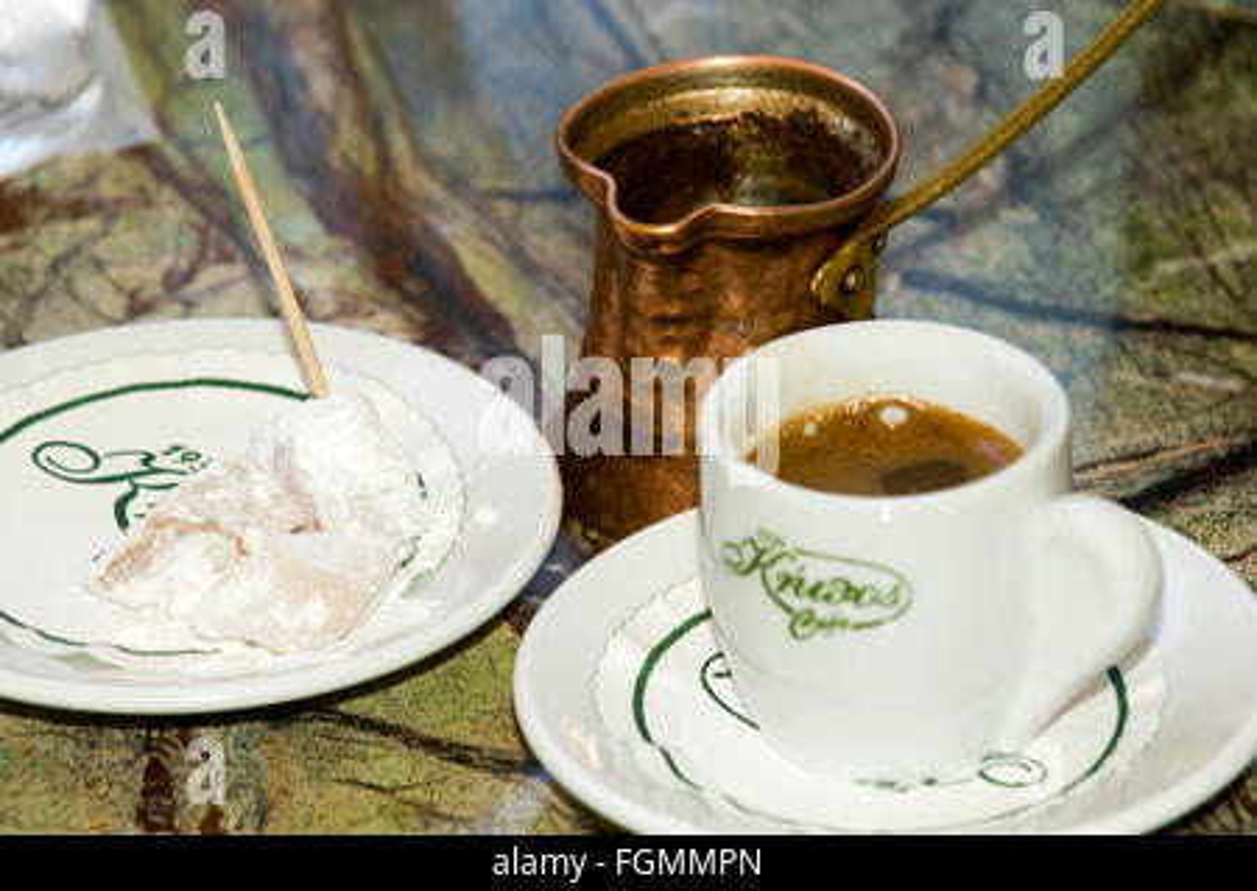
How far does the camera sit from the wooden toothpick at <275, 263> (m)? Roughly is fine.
Estimated at 0.48 m.
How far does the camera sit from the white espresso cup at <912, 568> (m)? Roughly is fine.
Estimated at 0.37 m.
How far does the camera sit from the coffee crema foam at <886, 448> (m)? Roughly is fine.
Estimated at 0.41 m.
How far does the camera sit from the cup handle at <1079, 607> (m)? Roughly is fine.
Estimated at 0.38 m.
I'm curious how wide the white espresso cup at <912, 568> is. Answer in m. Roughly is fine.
0.07 m or so.
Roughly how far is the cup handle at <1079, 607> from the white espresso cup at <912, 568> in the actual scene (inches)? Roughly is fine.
1 in or so.
